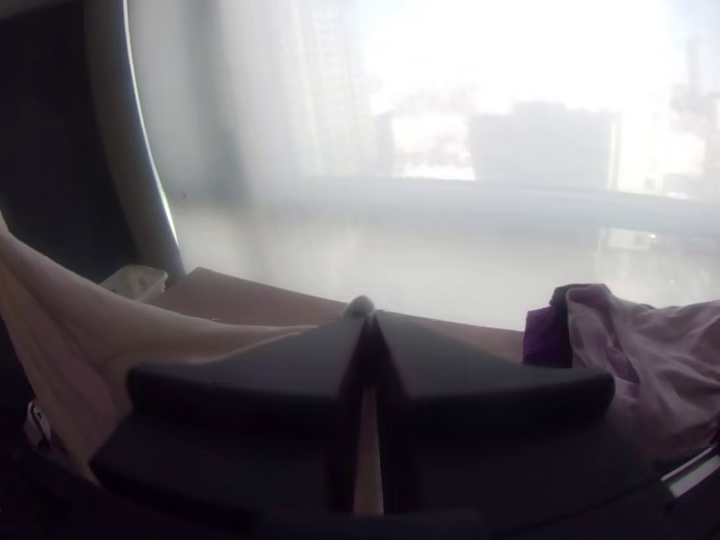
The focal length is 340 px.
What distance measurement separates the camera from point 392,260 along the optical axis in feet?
2.590

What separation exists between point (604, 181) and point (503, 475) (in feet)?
2.101

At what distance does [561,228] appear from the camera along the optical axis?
569 mm

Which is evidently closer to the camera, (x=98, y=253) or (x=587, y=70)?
(x=587, y=70)

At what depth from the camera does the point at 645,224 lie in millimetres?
476

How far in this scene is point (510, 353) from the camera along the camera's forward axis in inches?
21.20

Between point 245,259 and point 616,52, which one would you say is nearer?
point 616,52

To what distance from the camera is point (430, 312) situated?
0.803 m

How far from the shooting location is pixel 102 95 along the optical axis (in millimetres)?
1125

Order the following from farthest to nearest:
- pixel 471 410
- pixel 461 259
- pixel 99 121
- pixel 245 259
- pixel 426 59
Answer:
pixel 99 121 > pixel 245 259 > pixel 461 259 > pixel 426 59 > pixel 471 410

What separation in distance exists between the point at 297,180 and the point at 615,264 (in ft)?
2.432

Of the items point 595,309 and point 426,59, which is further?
point 426,59

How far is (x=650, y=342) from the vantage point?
0.266m

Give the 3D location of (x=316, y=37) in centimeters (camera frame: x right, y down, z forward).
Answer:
(-9.7, -48.1, 59.5)

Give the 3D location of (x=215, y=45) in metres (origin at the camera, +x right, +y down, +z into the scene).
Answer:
(-0.398, -0.584, 0.714)

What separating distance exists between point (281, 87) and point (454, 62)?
403mm

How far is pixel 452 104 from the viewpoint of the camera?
0.554 metres

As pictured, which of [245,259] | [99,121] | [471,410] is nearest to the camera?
[471,410]

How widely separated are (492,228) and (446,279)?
16.2 cm

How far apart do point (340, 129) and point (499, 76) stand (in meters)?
0.349

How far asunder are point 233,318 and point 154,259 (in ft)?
3.448

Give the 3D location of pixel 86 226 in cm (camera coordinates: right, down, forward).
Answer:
(-139.6, -16.9, 133.0)

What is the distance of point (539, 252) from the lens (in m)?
0.613
